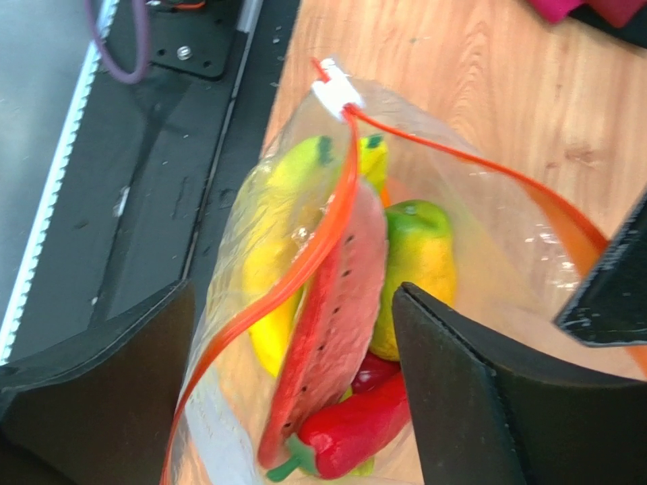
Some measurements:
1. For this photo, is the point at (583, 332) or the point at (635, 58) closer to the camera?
point at (583, 332)
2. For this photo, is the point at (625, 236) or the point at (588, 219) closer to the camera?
point at (625, 236)
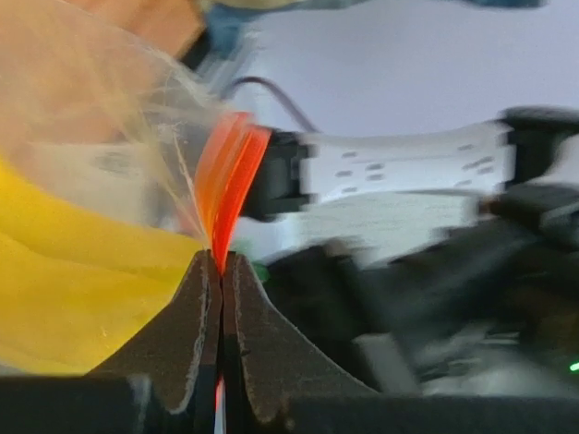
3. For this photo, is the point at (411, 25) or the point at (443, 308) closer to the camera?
point at (443, 308)
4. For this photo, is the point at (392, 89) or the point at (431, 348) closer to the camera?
point at (431, 348)
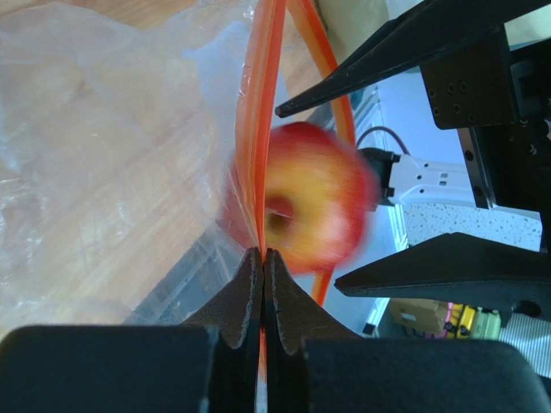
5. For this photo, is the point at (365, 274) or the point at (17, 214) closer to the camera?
point at (365, 274)
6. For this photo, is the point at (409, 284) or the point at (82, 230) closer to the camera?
point at (409, 284)
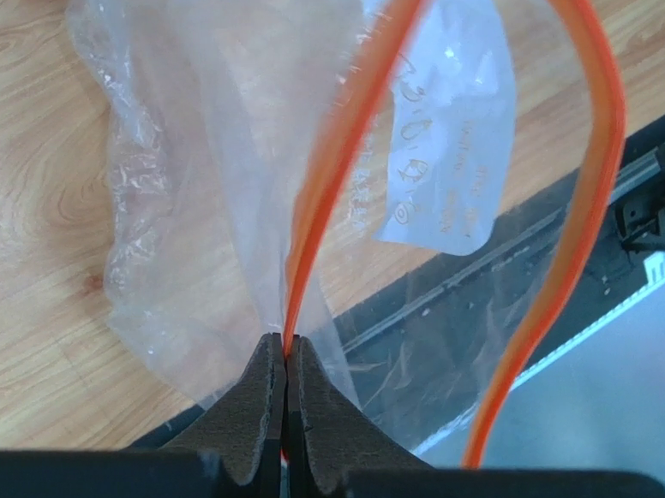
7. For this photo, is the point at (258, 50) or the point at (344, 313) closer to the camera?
point at (258, 50)
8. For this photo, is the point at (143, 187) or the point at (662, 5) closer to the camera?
point at (143, 187)
